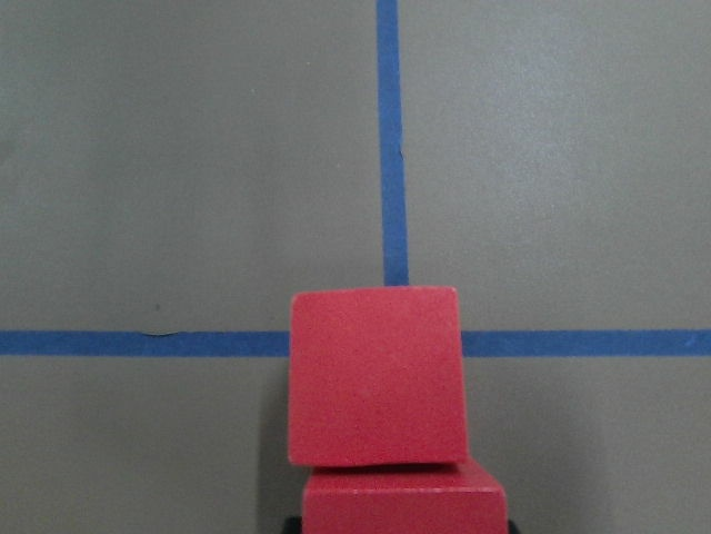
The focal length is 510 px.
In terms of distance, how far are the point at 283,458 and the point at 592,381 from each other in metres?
0.118

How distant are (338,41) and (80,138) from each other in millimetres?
126

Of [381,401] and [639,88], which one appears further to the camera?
[639,88]

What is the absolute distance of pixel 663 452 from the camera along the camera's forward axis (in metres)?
0.183

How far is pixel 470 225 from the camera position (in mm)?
210

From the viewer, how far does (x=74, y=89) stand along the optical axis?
240mm

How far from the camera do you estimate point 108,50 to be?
245 mm

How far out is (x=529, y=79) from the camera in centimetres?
22.7

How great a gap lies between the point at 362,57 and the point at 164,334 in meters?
0.150

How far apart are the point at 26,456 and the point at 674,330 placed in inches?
9.92

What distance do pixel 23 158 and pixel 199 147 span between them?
81 millimetres

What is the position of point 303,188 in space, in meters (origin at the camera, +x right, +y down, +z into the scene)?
(-0.022, -0.033, 0.219)

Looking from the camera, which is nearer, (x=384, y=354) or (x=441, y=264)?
(x=384, y=354)

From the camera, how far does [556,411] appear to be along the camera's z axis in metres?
0.189

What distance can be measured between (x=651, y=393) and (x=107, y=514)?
0.205m

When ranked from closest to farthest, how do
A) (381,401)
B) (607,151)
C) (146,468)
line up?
(381,401) < (146,468) < (607,151)

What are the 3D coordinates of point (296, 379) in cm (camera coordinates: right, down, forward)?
(-1.7, 3.3, 14.9)

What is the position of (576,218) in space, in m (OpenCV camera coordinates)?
(0.089, -0.019, 0.208)

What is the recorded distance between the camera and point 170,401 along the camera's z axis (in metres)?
0.198

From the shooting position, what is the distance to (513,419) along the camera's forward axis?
0.189 metres

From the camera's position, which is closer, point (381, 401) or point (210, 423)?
point (381, 401)

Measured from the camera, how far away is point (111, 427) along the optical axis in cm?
19.7

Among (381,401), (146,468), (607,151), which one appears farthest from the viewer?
(607,151)
